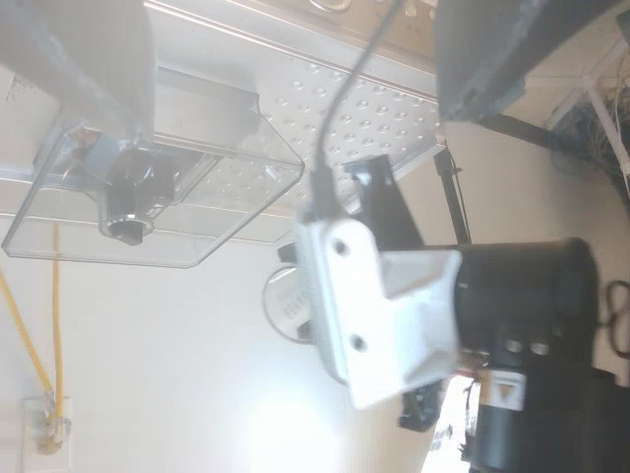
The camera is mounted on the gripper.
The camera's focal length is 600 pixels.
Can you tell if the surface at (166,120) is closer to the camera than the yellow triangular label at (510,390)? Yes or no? no
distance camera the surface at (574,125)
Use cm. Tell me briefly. About 280.2 cm from the camera.
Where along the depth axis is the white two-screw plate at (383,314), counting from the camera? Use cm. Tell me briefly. Looks like 27.0 cm.
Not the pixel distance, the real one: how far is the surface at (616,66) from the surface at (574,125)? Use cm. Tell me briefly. approx 44.2 cm
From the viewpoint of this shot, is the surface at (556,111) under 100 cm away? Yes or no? no
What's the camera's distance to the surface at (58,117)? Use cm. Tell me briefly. Maybe 36.1 cm.
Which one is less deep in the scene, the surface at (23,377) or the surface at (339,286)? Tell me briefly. Should be the surface at (339,286).
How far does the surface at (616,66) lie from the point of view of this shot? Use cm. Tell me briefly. Estimated at 239.3 cm.
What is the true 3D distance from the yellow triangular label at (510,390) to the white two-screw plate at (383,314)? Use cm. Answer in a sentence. I get 7.1 cm.
